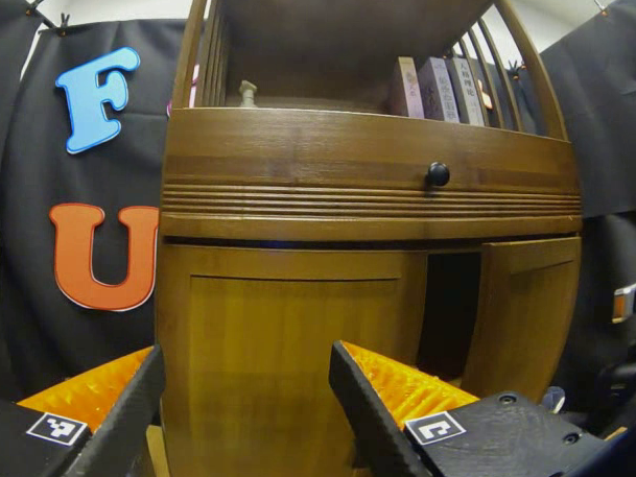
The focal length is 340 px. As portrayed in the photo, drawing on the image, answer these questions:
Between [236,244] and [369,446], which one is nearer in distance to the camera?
[369,446]

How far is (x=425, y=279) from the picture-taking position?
0.334 meters

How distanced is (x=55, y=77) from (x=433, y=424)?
3.494ft

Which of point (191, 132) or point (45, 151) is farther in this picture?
point (45, 151)

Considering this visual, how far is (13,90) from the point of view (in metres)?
0.485

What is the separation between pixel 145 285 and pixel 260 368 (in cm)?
48.9

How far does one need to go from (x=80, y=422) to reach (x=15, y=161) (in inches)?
33.79

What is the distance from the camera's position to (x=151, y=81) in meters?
0.694

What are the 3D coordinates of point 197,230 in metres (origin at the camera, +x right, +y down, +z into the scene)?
(-0.105, -0.007, 0.280)

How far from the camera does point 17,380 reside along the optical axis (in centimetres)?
52.8

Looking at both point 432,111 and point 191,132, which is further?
point 432,111

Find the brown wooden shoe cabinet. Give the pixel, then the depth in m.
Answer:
(364, 281), 0.320 m

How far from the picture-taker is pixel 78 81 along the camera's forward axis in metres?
0.625

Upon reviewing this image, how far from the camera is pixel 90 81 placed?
636 mm

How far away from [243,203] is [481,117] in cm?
54.8

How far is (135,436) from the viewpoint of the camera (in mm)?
86

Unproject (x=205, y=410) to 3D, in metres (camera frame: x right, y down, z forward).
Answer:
(-0.107, 0.211, 0.295)

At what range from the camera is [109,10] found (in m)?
1.024
